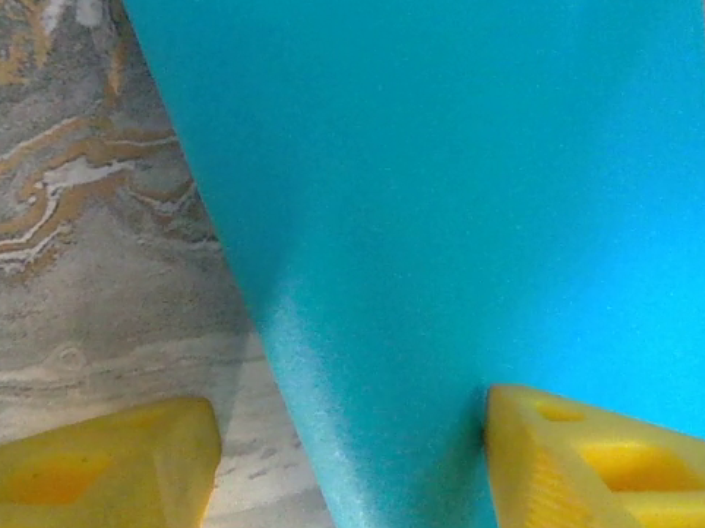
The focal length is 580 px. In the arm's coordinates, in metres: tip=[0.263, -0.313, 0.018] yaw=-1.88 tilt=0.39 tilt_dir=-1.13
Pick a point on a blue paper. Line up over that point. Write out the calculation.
Blue paper: at (429, 62)
Going straight down, the gripper lands at: (341, 418)
Gap right in the image ≈ 0.014 m
Gap up in the image ≈ 0.056 m
Image right, in the arm's axes = (cos(yaw), sin(yaw)) = (cos(-1.88), sin(-1.88)) = (-0.304, -0.953)
Image up, in the arm's axes = (-sin(yaw), cos(yaw)) = (0.953, -0.304)
Move = gap right × image right + gap up × image up = 0.014 × (-0.304, -0.953) + 0.056 × (0.953, -0.304) = (0.049, -0.030) m
New position = tip + move = (0.263, -0.313) + (0.049, -0.030) = (0.312, -0.343) m
Length of the move = √(0.049² + (-0.030)²) = 0.057 m
Lined up to begin with (within 0.02 m)? 0.057 ≥ 0.02, so no
